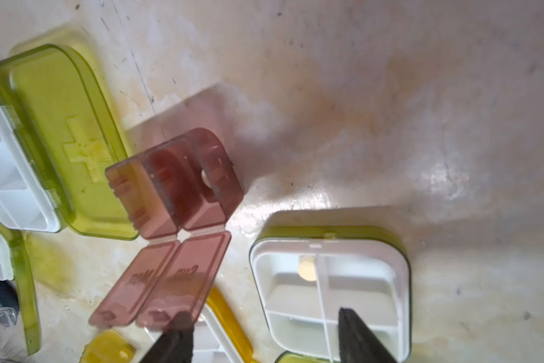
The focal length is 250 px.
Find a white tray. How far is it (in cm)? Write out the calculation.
Pixel: (361, 269)
Endpoints: (260, 299), (409, 301)
Span in the image = √((409 − 260)² + (301 − 299)²) = 149 px
Physical span ≈ 6.7 cm
Depth = focal length × physical span ÷ span in the image = 250 × 6.7 ÷ 149 = 11.2 cm
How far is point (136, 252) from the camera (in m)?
0.176
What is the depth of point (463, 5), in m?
0.073
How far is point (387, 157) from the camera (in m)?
0.096
